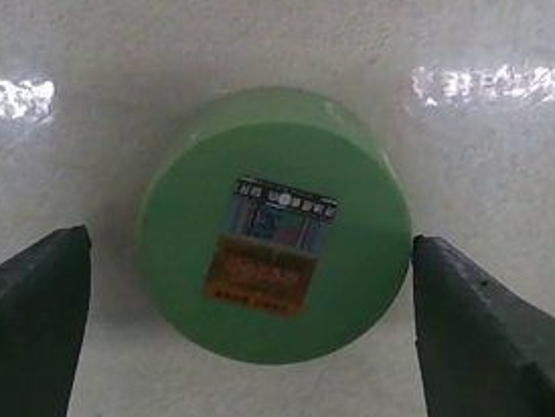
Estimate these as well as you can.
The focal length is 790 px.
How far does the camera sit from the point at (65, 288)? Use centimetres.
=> Approx. 13.4 centimetres.
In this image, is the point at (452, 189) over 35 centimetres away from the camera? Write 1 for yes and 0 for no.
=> 0
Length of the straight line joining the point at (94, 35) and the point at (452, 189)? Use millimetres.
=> Approx. 75 millimetres.
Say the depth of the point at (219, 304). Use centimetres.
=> Approx. 14.3 centimetres.
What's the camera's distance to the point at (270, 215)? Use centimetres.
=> Approx. 13.6 centimetres.
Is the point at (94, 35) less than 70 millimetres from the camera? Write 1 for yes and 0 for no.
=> 0
